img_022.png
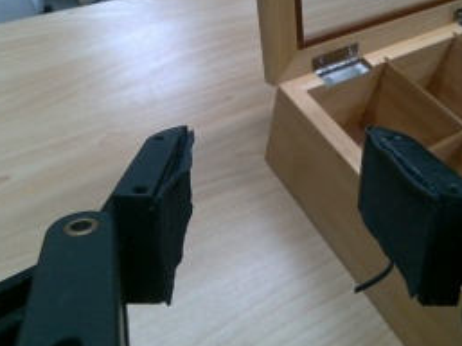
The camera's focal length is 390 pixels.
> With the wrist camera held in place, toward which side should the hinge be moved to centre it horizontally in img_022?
Left.
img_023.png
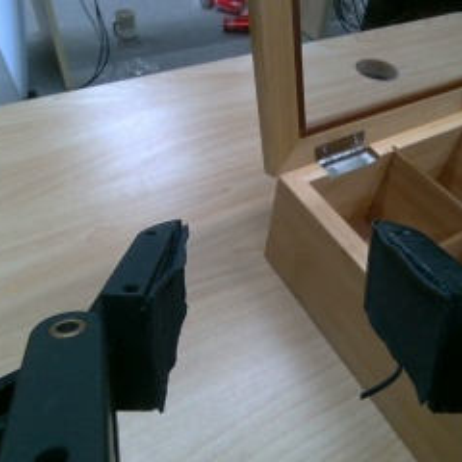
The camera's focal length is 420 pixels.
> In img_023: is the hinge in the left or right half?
Right.
